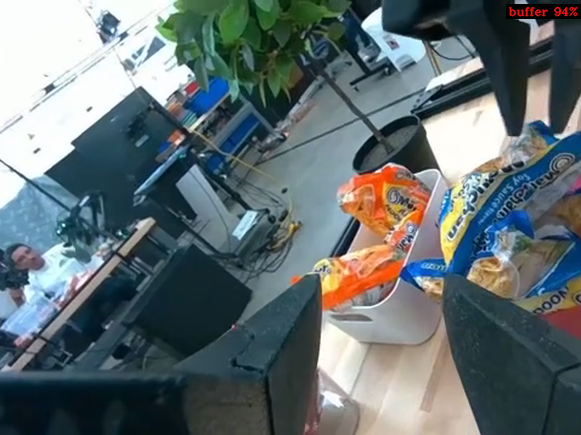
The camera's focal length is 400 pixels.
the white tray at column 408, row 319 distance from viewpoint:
38.6 centimeters
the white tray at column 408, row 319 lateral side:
Right
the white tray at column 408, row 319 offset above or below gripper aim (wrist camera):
16.5 centimeters down
